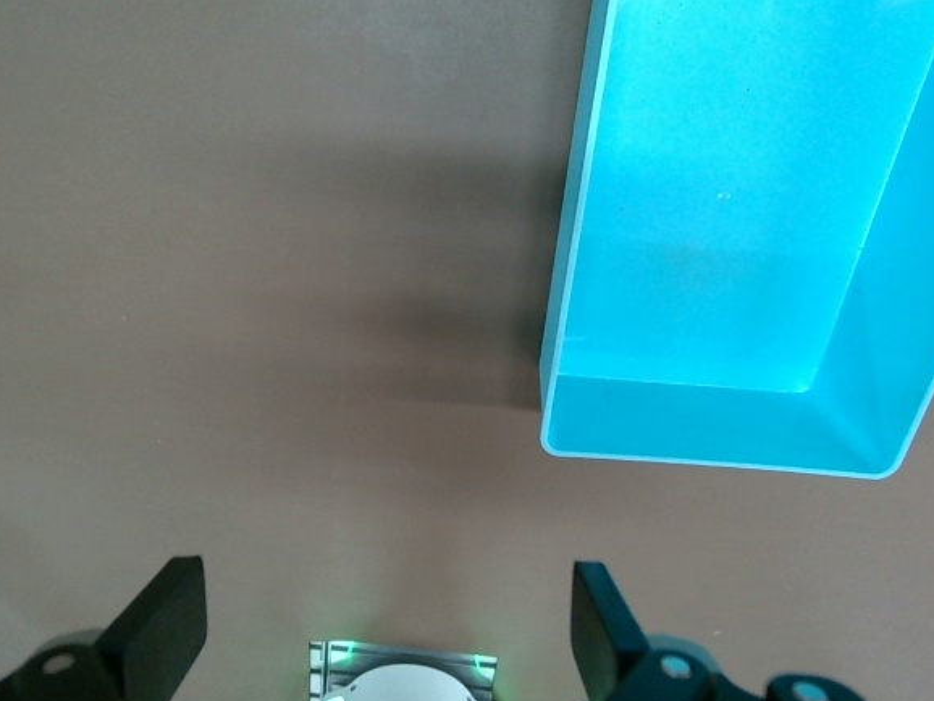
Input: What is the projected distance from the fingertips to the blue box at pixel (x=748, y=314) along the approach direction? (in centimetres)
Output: 31.4 centimetres
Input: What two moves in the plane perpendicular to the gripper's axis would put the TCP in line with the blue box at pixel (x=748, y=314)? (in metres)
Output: Right: 0.252 metres, up: 0.051 metres
